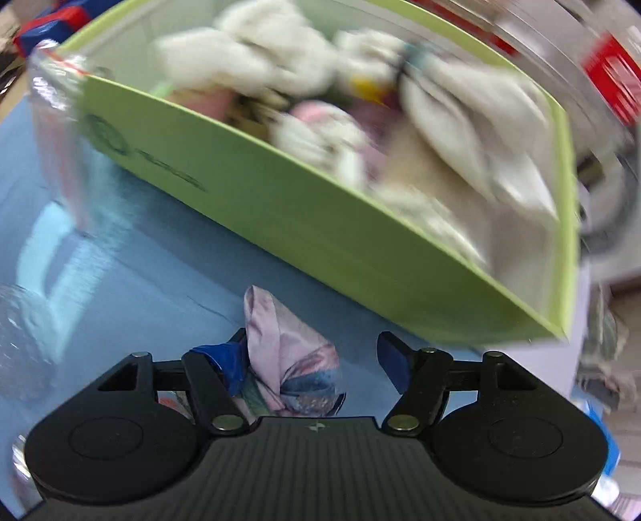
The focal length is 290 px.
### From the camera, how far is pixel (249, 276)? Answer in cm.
16.3 cm

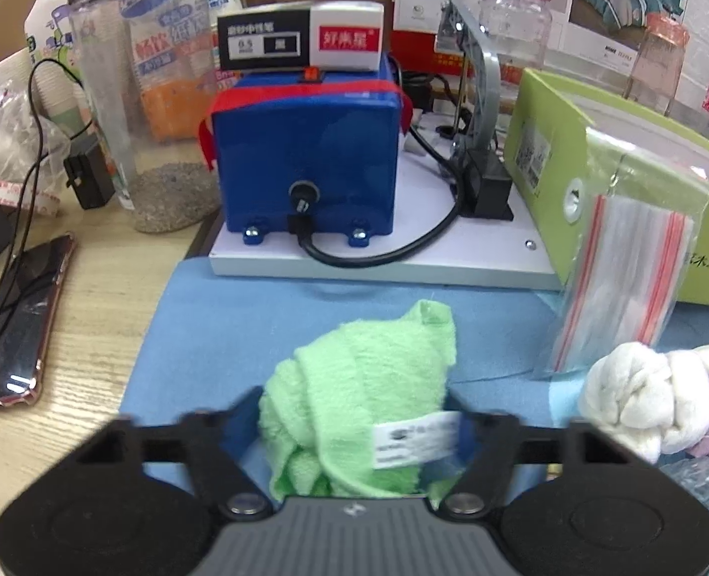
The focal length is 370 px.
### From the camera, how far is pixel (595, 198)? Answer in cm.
13.3 cm

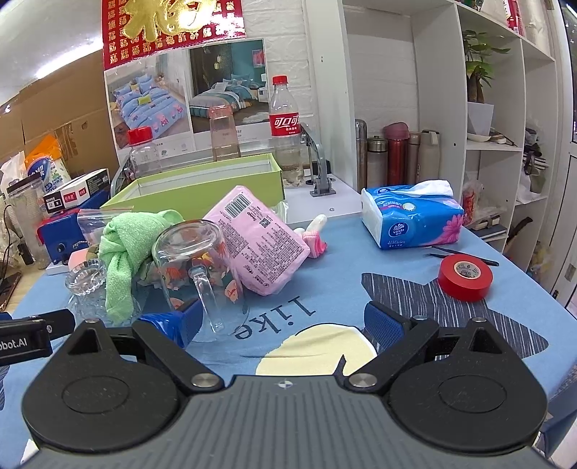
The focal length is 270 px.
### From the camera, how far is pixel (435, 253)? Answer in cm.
32.5 cm

